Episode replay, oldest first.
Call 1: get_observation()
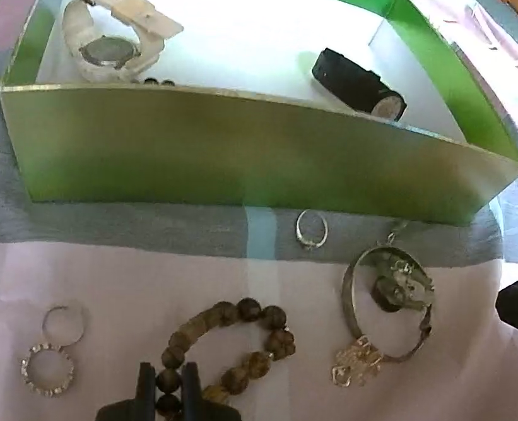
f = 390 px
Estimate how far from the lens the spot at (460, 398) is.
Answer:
7.2 inches
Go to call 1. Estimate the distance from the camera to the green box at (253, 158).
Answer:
6.6 inches
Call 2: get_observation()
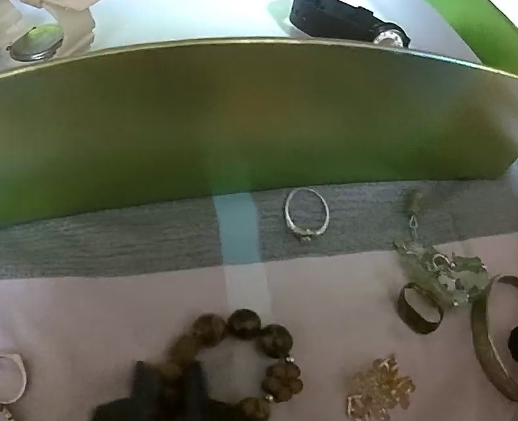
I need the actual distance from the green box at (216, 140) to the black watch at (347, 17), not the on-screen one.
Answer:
5.5 inches
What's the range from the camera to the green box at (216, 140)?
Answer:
4.8 inches
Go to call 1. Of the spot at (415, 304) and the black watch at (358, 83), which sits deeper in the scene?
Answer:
the black watch at (358, 83)
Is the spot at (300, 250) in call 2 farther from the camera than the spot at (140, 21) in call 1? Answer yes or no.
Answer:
no
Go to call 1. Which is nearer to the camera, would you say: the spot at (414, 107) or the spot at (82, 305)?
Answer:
the spot at (82, 305)
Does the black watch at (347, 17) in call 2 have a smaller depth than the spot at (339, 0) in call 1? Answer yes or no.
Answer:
yes
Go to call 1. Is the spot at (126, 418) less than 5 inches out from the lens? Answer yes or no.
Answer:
yes
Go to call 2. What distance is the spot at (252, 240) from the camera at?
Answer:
5.7 inches
